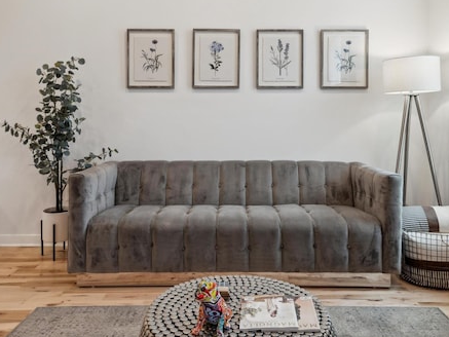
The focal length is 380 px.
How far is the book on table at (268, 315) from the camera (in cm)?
137.9
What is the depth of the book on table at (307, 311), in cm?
138.8
